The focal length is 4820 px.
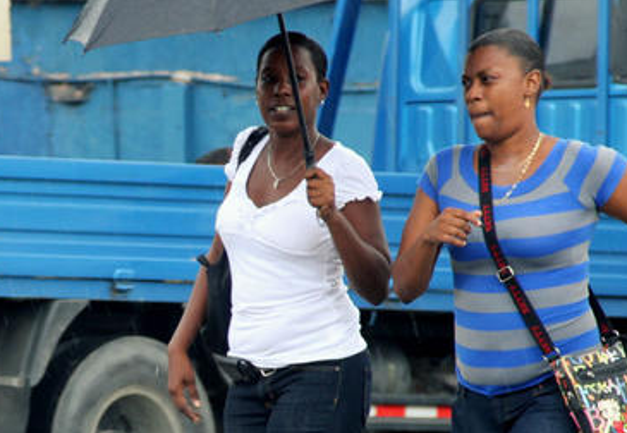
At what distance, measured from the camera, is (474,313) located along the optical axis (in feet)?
36.0

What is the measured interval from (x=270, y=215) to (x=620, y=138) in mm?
11348

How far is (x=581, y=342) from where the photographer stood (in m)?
10.9

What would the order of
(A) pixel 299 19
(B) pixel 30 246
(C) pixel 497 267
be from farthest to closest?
1. (A) pixel 299 19
2. (B) pixel 30 246
3. (C) pixel 497 267

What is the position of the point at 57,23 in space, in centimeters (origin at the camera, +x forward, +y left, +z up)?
(4087, 217, 164)

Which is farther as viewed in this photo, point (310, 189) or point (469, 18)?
point (469, 18)

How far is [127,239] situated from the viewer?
2027cm

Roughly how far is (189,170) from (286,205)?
9212 mm

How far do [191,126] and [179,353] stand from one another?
28080mm

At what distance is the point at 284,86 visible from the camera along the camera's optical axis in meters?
11.3

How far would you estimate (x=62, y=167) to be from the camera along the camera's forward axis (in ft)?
64.6

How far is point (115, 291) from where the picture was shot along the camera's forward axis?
2034 cm

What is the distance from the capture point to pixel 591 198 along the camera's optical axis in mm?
10901

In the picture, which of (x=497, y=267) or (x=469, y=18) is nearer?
(x=497, y=267)

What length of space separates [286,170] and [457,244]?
0.70 meters

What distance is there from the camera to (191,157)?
3957 cm

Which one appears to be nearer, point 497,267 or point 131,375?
point 497,267

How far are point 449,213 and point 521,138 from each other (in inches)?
12.9

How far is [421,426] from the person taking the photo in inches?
892

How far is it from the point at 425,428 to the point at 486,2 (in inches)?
88.1

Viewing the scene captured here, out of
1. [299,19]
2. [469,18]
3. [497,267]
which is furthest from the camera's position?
[299,19]

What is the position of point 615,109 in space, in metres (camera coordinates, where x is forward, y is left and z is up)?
(22.41, -1.40, 0.50)

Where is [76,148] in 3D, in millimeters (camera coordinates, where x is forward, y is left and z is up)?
(40729, 2002, 574)
